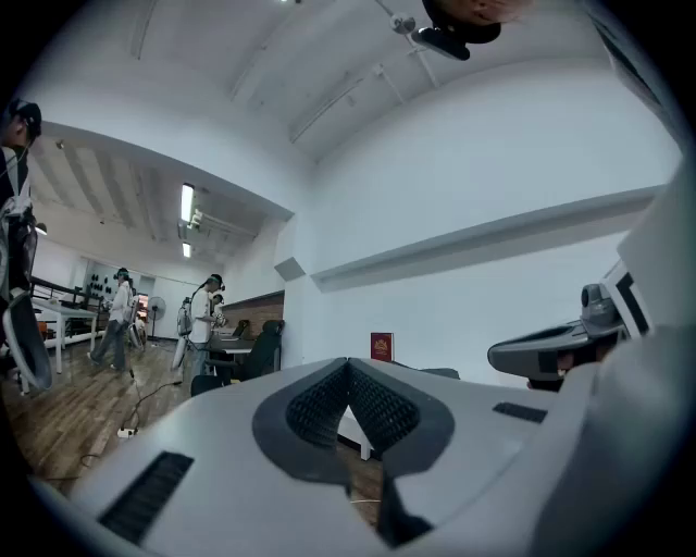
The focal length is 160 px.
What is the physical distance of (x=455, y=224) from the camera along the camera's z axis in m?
0.753

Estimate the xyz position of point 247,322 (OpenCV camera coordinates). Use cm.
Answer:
(-194.5, 87.0, 286.5)

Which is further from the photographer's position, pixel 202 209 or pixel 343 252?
pixel 202 209

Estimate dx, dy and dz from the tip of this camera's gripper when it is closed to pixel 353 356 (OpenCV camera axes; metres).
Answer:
(0.043, 0.542, 1.068)

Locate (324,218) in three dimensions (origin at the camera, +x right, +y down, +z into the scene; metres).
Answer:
(-0.221, -0.586, 1.542)

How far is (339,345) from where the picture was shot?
4.238ft

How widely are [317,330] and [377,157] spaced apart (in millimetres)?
1653

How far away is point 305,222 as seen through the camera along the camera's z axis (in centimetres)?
159.1

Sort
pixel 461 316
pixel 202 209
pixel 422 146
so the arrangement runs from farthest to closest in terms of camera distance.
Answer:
1. pixel 202 209
2. pixel 422 146
3. pixel 461 316

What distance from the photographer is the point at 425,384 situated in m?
0.070

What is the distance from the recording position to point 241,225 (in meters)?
3.179

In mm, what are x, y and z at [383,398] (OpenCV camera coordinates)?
(18, 62, 72)

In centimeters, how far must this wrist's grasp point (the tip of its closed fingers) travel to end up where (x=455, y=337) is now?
92.0

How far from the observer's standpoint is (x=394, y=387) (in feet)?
0.230

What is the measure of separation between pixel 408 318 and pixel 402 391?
0.998m

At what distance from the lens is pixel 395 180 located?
1079 mm

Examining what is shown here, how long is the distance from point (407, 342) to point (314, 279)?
98.2 centimetres

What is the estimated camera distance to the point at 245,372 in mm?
1339

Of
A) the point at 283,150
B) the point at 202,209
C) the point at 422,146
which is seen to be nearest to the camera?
the point at 422,146

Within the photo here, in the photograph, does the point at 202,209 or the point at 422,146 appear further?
the point at 202,209

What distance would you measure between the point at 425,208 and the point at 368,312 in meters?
0.799

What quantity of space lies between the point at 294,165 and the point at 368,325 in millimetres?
1964

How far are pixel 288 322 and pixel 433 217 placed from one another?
4.859 feet

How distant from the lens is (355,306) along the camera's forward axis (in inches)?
50.12

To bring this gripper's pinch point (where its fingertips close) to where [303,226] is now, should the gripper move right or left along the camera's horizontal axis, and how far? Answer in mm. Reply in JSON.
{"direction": "left", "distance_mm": 439}

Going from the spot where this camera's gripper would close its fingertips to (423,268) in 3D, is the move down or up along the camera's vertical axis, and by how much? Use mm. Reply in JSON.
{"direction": "up", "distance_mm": 115}

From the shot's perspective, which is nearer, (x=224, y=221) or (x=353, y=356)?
(x=353, y=356)
